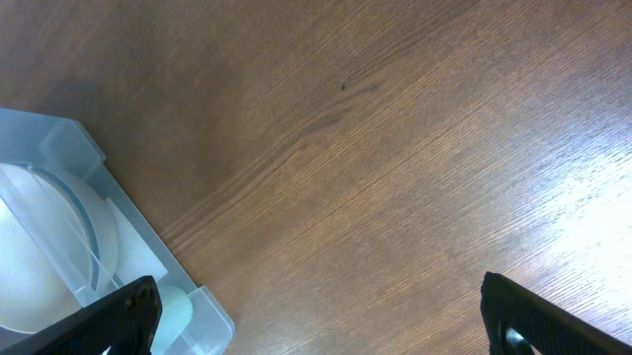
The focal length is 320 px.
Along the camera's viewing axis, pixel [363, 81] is 31.7 cm out.
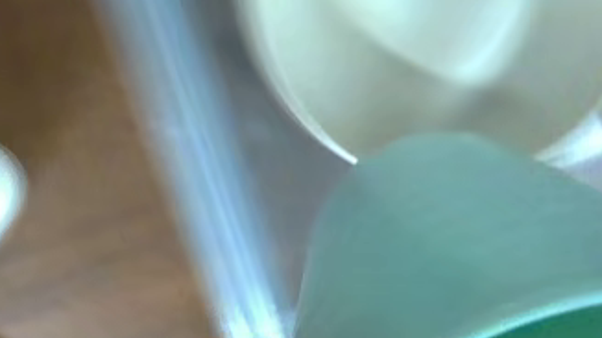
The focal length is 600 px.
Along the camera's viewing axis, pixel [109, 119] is 33.8 cm out.
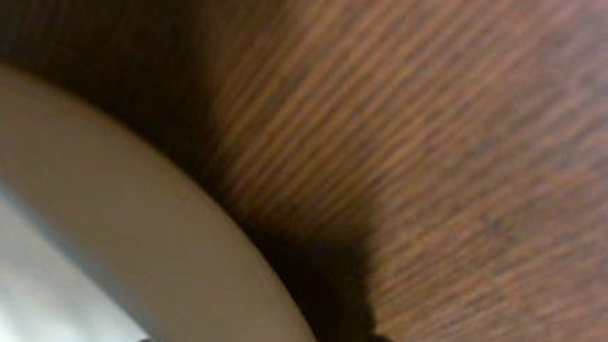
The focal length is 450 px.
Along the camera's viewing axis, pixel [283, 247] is 9.7 cm out.
